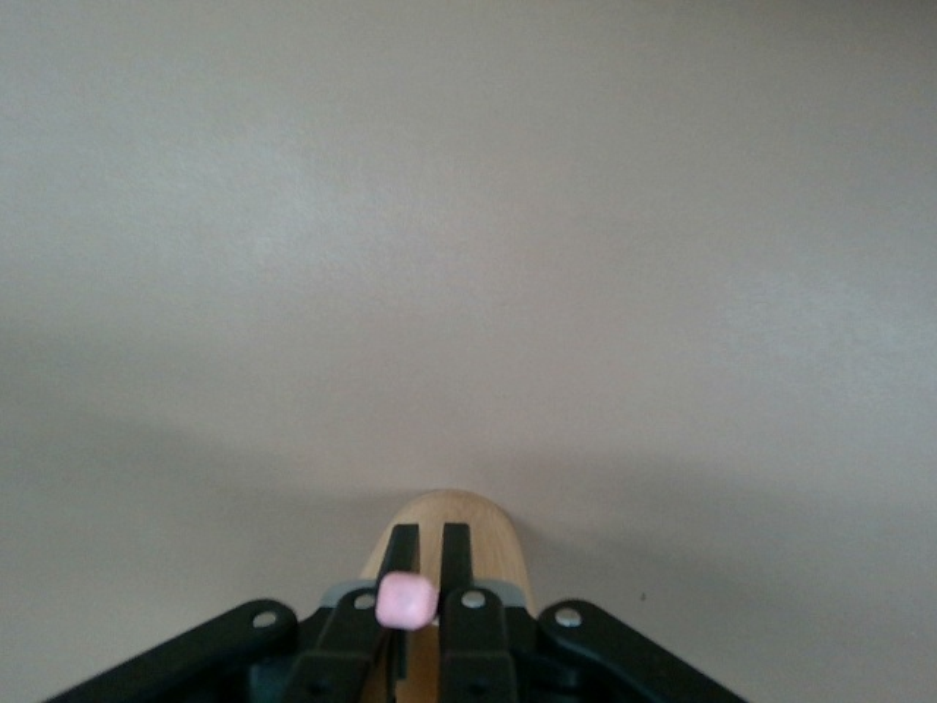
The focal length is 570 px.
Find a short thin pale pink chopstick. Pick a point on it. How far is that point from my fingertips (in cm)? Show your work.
Where the fingertips would meet: pixel (435, 560), depth ≈ 16.4 cm
Short thin pale pink chopstick: pixel (406, 602), depth ≈ 11.6 cm
Ahead = object depth - fingertip depth = 11.6 - 16.4 = -4.8 cm
Right of the fingertips ≈ -0.3 cm
Down from the fingertips ≈ -0.9 cm
Distance = √(ahead² + right² + down²) = √((-4.8)² + (-0.3)² + (-0.9)²) = 4.9 cm
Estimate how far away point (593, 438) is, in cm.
30.2
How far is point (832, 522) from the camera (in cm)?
30.0
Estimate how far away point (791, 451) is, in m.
0.30
